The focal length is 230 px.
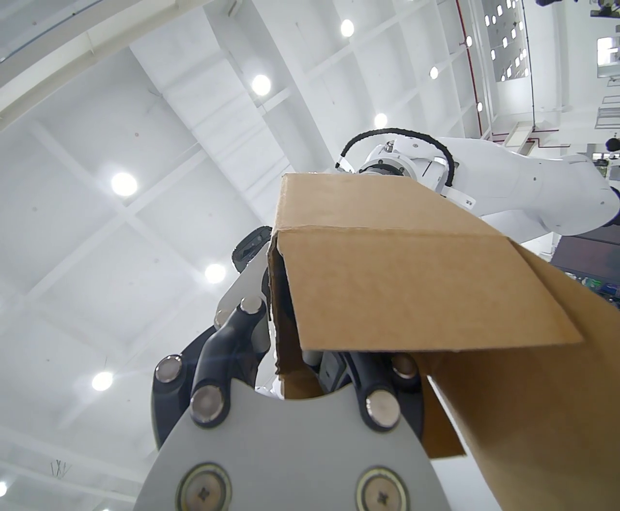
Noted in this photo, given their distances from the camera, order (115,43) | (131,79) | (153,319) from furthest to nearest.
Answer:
(153,319) > (131,79) > (115,43)

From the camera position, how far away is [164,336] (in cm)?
433.2

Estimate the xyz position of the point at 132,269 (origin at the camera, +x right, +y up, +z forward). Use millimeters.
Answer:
(-2683, -326, 3659)

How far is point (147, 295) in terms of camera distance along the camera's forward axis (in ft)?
12.902

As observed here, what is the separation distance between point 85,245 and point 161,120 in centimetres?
205.1

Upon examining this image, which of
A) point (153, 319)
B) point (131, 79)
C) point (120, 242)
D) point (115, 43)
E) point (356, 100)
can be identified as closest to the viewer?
point (115, 43)

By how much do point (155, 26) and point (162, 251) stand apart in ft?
10.050

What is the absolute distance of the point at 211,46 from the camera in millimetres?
2925

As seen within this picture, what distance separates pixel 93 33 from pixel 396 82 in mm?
5636

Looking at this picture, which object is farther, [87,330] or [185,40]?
[87,330]

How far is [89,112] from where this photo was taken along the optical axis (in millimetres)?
2802

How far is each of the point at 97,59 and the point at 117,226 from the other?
209.5cm

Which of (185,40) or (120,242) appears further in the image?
(120,242)

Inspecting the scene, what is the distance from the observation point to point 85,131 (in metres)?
2.838

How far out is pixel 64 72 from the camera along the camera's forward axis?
7.733ft

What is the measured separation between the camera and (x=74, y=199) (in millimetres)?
2974

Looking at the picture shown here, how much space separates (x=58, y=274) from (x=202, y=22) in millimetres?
3893

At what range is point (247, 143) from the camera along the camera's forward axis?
3.451 m

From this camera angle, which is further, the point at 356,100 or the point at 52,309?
the point at 356,100

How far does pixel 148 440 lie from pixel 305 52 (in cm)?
869.6

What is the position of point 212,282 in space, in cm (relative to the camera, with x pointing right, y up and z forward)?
(-154.3, -59.4, 404.0)

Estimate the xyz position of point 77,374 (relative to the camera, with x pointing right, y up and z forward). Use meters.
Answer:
(-3.794, -2.132, 3.730)

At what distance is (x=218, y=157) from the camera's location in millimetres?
3296
